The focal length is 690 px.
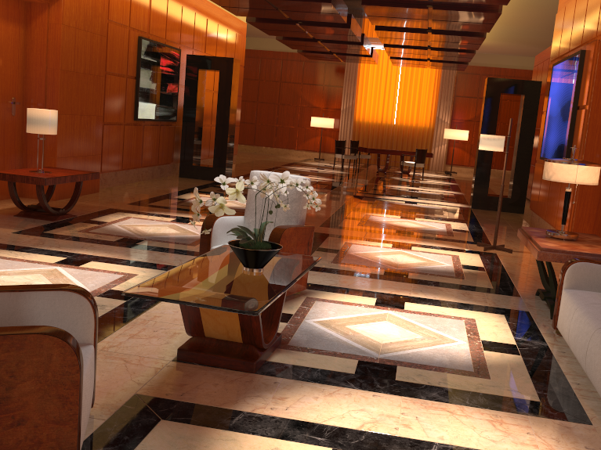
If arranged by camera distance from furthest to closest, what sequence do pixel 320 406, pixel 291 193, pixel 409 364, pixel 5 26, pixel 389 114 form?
pixel 389 114 > pixel 5 26 > pixel 291 193 > pixel 409 364 > pixel 320 406

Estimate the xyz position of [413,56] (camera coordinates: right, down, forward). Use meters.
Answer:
(2.97, -4.43, 18.22)

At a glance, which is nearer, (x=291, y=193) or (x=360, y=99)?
(x=291, y=193)

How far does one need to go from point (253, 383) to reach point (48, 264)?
9.80 ft

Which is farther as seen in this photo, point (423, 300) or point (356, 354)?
point (423, 300)

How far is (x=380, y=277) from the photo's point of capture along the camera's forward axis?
21.7 ft

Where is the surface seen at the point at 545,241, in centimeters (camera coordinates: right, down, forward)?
(203, 14, 575)

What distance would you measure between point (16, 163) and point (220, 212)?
6351mm

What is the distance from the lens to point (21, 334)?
96.4 inches

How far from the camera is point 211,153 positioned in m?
16.9

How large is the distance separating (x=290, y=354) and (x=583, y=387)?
1762 millimetres

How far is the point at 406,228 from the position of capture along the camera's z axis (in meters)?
10.0

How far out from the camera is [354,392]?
375 cm

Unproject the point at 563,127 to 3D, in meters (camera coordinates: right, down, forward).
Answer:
(3.49, -1.29, 9.21)

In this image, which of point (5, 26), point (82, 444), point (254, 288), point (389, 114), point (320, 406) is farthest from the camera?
point (389, 114)

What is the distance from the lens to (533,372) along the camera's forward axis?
4.33 meters

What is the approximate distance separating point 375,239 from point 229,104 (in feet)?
20.3

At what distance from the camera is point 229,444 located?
3044mm

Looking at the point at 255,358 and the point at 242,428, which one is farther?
the point at 255,358

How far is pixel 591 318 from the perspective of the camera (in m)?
4.31

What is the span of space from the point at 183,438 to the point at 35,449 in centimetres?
71

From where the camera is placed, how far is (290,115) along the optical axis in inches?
1000

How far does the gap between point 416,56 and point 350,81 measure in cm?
667
